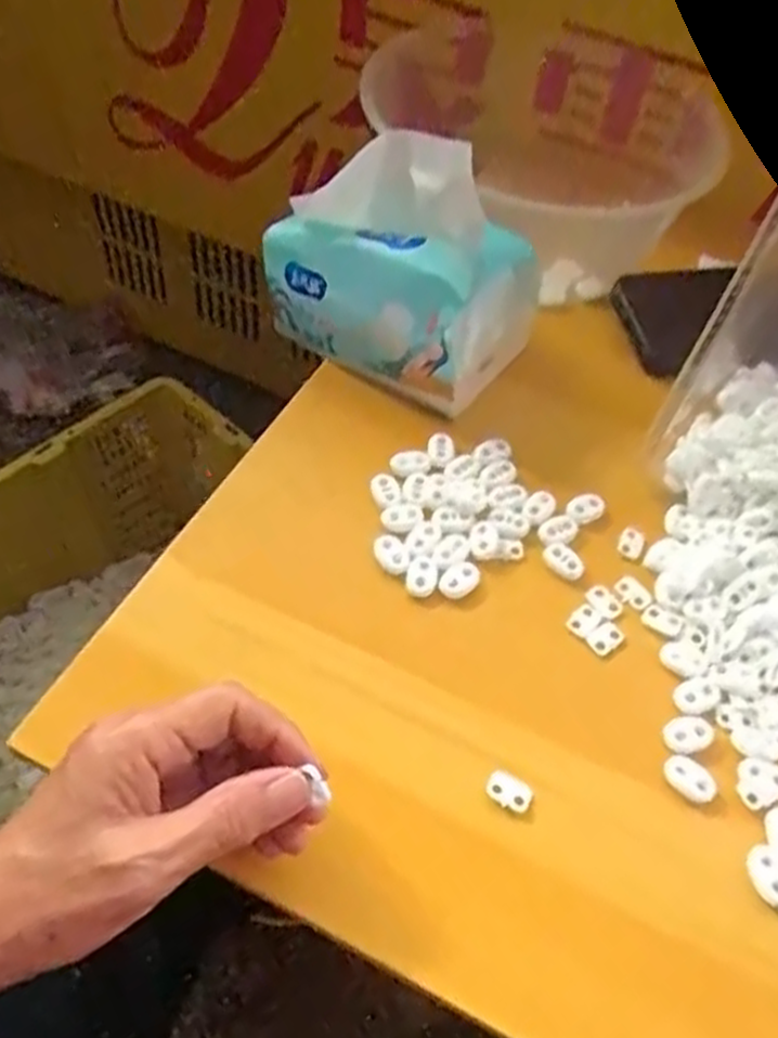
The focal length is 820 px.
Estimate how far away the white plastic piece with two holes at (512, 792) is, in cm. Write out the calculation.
Endpoints: (487, 779), (531, 807)
Real span ≈ 2.2 cm
Span in pixels = √((531 - 487)² + (807 - 779)²) = 52 px
Distance from the camera = focal length × real span / span in pixels = 820 × 2.2 / 52 = 34.7 cm
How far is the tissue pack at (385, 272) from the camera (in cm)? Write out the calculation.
Endpoints: (292, 198), (485, 389)
Real span ≈ 15.5 cm
Span in pixels = √((485 - 292)² + (389 - 198)²) = 272 px
Distance from the camera = focal length × real span / span in pixels = 820 × 15.5 / 272 = 46.7 cm
